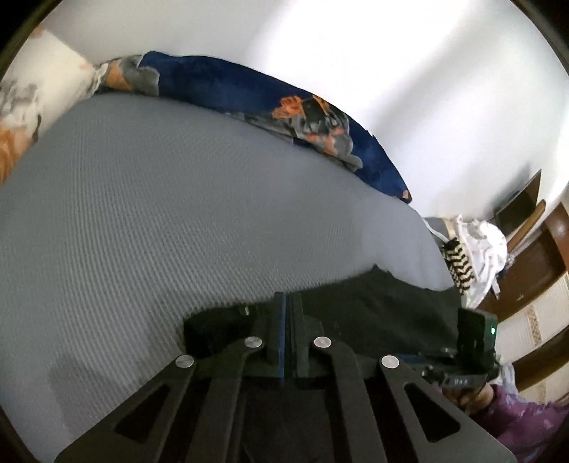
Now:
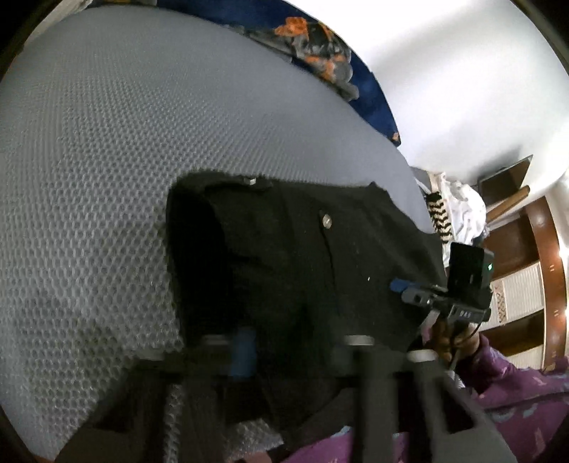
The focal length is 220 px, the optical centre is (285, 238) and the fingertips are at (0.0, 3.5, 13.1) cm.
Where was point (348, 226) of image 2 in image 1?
[344, 324]
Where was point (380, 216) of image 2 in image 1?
[382, 298]
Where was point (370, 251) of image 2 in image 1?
[369, 339]
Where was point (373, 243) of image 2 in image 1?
[373, 330]
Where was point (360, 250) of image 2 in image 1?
[358, 344]
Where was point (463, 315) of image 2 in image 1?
[459, 382]
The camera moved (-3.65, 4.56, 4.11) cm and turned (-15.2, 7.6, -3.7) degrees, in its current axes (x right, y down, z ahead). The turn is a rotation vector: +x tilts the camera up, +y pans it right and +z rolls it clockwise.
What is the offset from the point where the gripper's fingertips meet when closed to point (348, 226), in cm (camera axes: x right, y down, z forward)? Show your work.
In image 1: (344, 324)
Lens distortion: small
Without the rotation = (344, 324) rotated by (15.2, -7.6, 3.7) degrees = (307, 263)
Parallax in x = 307 − 348 = -41 px
Pixels from centre = 307 − 285 = 22 px
Depth = (focal length × move right − pixels from centre × move ahead) / parallax = (220 × (-3.65) − 22 × 4.11) / (-41) = (-803 − 90.42) / (-41) = -893.42 / (-41) = 21.8 cm
Right of the camera ≈ 6.4 cm
Down from the camera ≈ -1.3 cm
From the fingertips = (right, down, depth) − fingertips = (6.4, -1.3, 21.8) − (0.0, 3.5, 13.1) = (6.4, -4.8, 8.7) cm
Between the fingers? no
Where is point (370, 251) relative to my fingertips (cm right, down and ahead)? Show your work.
In image 1: (369, 339)
Lens distortion: too large to triangulate
Depth ≈ 25.4 cm
Right of the camera ≈ 10.3 cm
Down from the camera ≈ 1.6 cm
From the fingertips = (right, down, depth) − fingertips = (10.3, 1.6, 25.4) − (0.0, 3.5, 13.1) = (10.3, -1.9, 12.3) cm
Between the fingers? no
